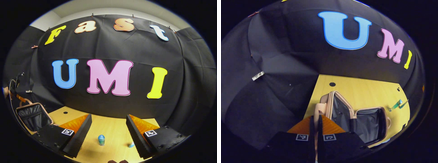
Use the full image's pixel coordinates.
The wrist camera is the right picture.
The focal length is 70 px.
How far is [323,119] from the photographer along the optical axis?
0.118m

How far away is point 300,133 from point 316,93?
0.405 m

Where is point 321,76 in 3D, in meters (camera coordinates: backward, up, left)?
(-0.627, 0.053, 0.065)

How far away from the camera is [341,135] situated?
0.066 m

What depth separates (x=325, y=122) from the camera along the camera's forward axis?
4.18 inches

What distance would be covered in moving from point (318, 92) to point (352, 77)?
1.131 feet

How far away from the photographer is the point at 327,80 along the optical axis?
0.579 metres

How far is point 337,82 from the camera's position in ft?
1.863

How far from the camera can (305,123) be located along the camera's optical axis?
0.314 feet

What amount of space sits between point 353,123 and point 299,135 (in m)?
0.255

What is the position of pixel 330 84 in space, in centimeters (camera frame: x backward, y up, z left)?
(-54.9, -2.6, -1.0)

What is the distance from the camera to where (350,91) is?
0.508 meters

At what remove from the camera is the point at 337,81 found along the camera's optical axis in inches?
22.95

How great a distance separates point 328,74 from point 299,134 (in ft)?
1.879

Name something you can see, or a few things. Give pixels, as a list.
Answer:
- suitcase (353, 113)
